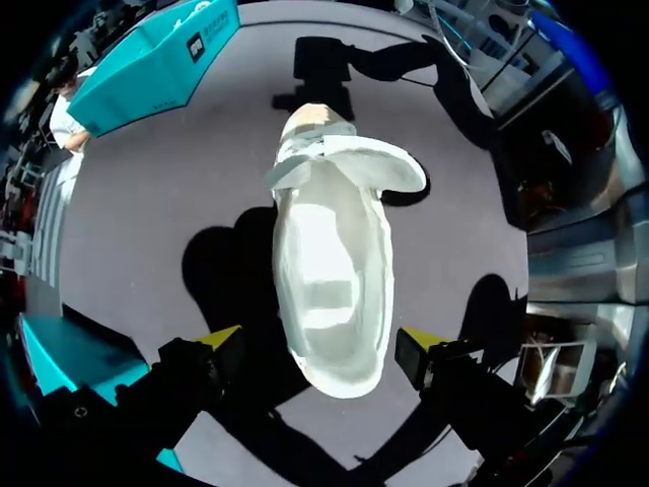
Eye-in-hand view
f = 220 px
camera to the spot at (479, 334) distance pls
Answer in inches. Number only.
9.5
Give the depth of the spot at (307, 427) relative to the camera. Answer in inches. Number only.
8.1
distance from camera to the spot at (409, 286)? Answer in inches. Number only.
9.5
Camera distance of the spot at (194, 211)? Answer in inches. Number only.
9.1
